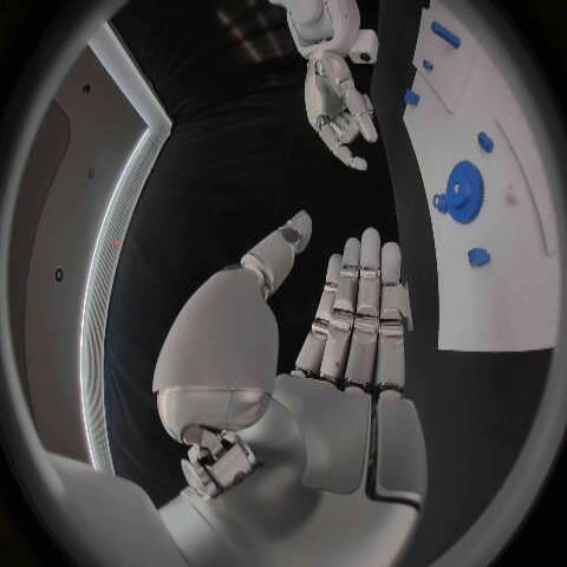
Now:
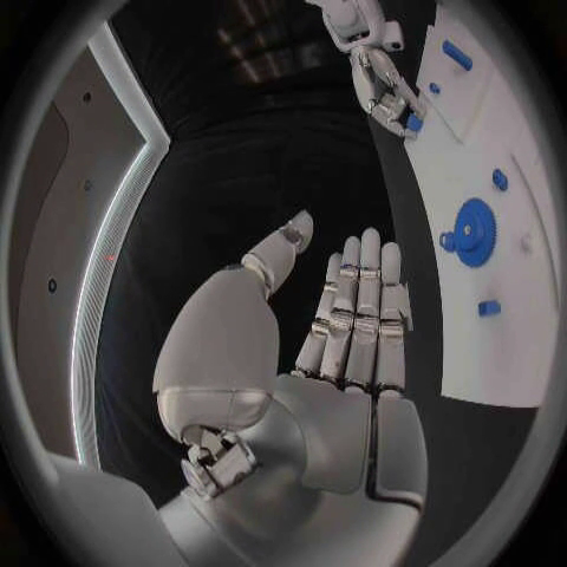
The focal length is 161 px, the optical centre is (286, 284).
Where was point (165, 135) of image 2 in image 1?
[167, 118]
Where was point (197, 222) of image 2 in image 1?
[202, 201]
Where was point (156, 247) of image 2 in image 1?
[162, 228]
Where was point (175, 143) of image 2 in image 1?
[177, 125]
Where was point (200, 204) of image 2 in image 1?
[204, 184]
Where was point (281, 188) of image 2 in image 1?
[285, 165]
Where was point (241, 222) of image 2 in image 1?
[246, 199]
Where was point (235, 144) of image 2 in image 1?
[238, 124]
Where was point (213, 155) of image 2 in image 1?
[216, 135]
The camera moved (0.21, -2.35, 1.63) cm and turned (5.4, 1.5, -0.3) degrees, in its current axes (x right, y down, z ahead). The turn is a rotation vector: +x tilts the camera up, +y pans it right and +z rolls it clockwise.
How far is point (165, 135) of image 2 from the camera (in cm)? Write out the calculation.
In image 1: (167, 118)
Lens distortion: too large to triangulate
Estimated depth ≈ 98.5 cm
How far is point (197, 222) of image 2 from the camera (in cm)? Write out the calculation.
In image 1: (202, 201)
Lens distortion: too large to triangulate
Estimated depth ≈ 69.6 cm
